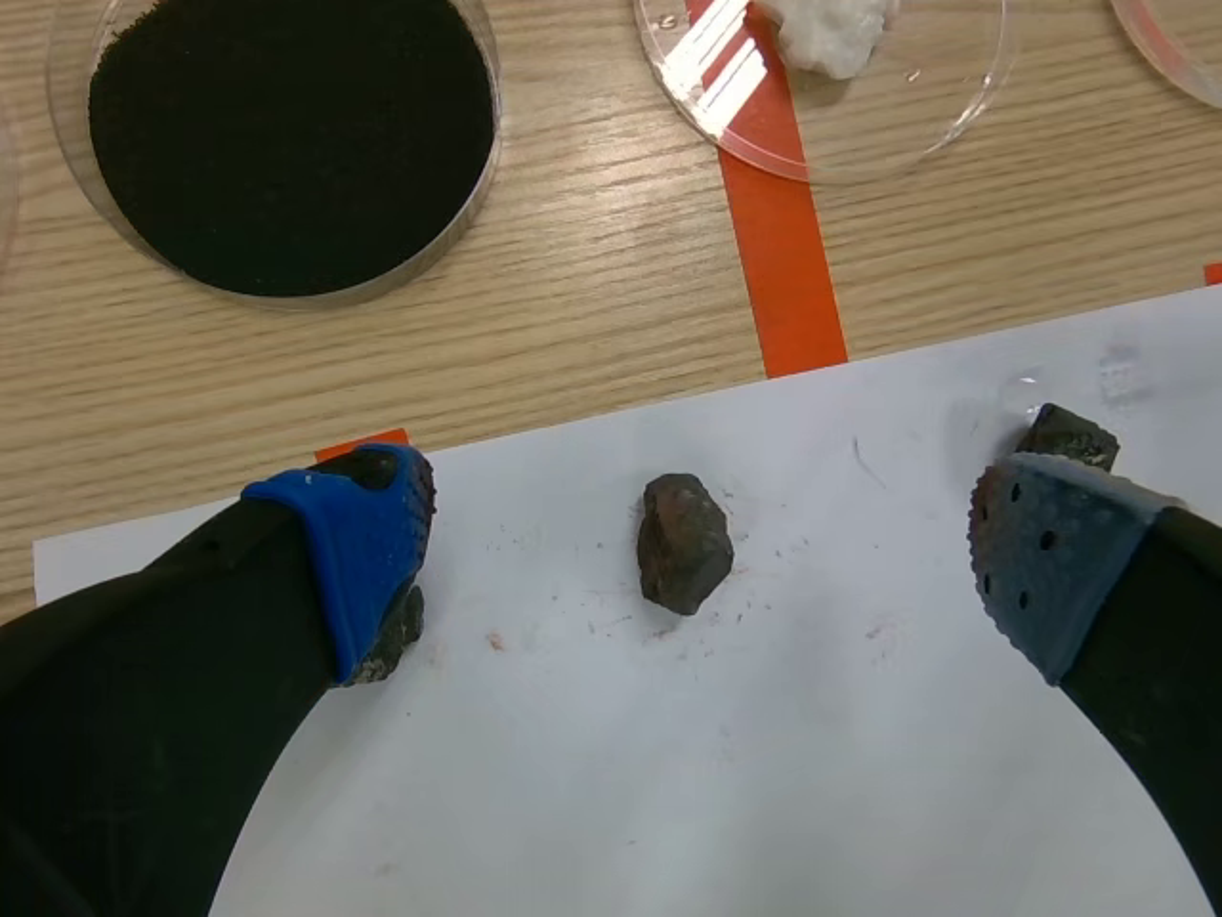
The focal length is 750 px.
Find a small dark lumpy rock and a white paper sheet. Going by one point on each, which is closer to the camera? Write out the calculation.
Small dark lumpy rock: at (686, 543), depth ≈ 15.0 cm
White paper sheet: at (764, 765), depth ≈ 17.2 cm
Compare the depths: 15.0 < 17.2
Answer: small dark lumpy rock
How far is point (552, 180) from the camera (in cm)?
16.7
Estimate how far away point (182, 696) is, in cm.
7.1
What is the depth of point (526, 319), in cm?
16.6
